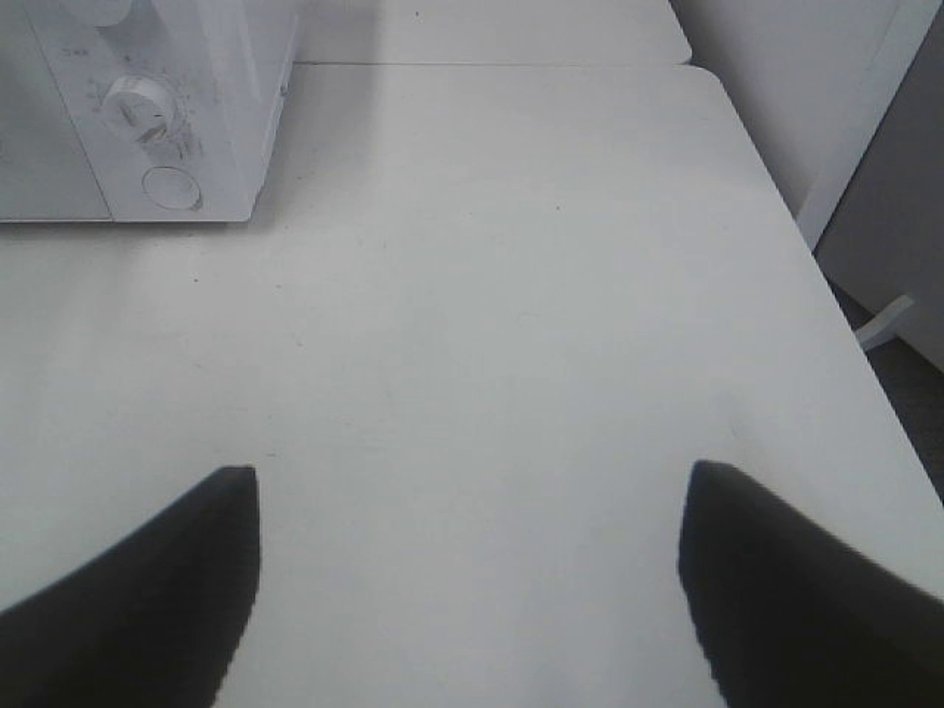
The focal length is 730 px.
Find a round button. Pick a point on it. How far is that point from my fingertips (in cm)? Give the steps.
Where the fingertips would meet: at (472, 517), depth ≈ 12.0 cm
Round button: at (171, 188), depth ≈ 49.0 cm
Ahead = object depth − fingertip depth = 49.0 − 12.0 = 37.0 cm
Right of the fingertips ≈ -19.8 cm
Down from the fingertips ≈ -12.2 cm
Straight-line distance = √(ahead² + right² + down²) = √(37.0² + (-19.8)² + (-12.2)²) = 43.7 cm
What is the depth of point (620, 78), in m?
0.70
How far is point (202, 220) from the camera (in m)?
0.51
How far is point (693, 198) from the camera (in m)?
0.58
